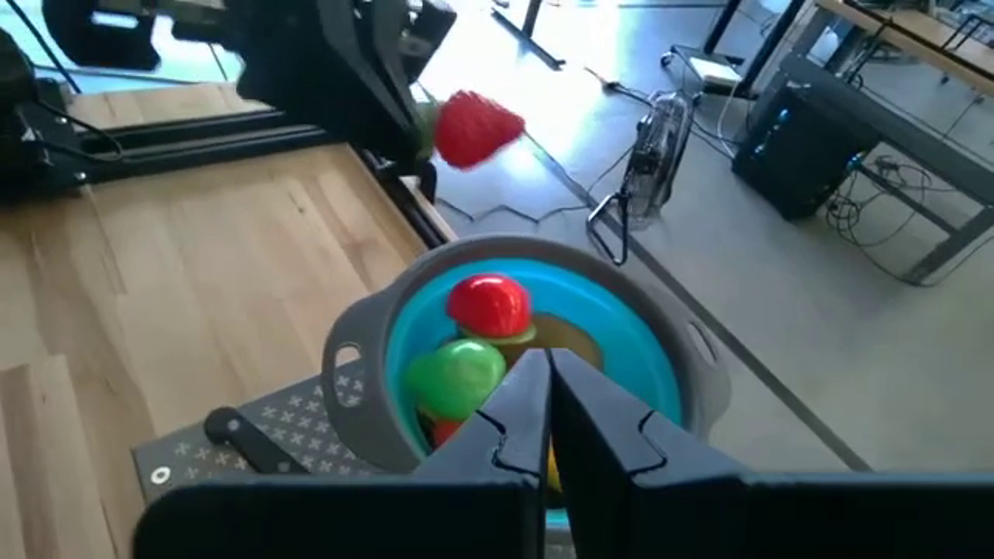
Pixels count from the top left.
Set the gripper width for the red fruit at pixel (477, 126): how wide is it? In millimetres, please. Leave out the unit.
30
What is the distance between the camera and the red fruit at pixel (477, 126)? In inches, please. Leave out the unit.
7.5
